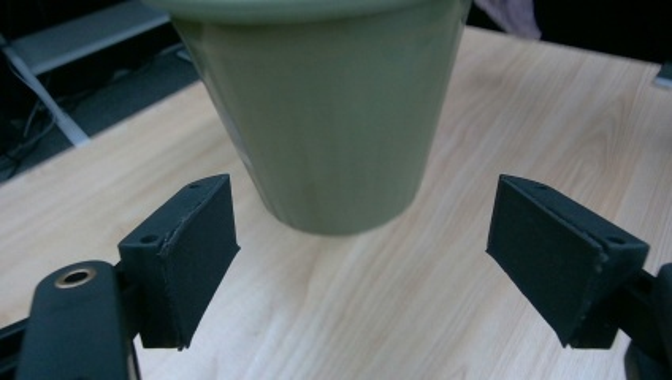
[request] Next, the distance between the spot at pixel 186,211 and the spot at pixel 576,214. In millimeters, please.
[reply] 83 mm
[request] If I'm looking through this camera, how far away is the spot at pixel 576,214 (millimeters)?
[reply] 73 mm
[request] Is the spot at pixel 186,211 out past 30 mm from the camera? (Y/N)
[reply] Y
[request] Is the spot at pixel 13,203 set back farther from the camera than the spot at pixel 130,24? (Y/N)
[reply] N
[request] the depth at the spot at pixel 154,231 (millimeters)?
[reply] 66 mm
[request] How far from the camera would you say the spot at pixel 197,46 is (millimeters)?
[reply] 188 mm
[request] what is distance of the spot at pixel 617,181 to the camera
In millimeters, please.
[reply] 313 mm
